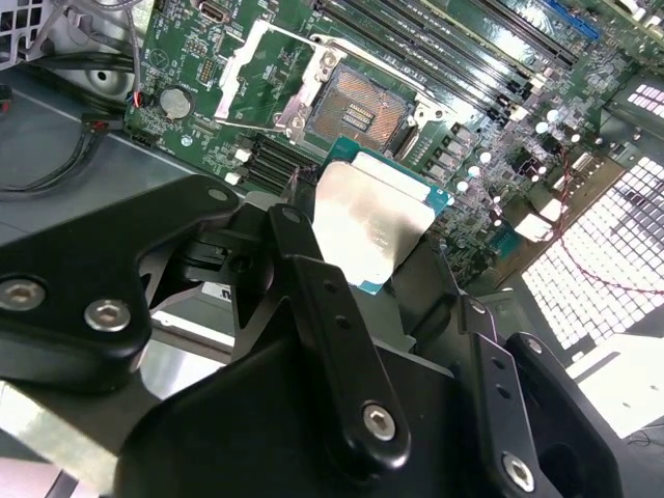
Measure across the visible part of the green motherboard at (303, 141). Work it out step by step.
True span ≈ 32.0 cm
Opposite edges: (140, 141), (596, 141)
Apparent span = 596 − 140 = 456 px
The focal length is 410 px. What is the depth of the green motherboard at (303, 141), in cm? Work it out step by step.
Depth = focal length × true span / apparent span = 410 × 32.0 / 456 = 28.8 cm
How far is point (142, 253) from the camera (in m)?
0.077
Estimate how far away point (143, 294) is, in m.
0.070
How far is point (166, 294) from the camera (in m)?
0.099
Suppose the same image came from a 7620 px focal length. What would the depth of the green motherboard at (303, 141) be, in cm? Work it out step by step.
Depth = focal length × true span / apparent span = 7620 × 32.0 / 456 = 534.7 cm
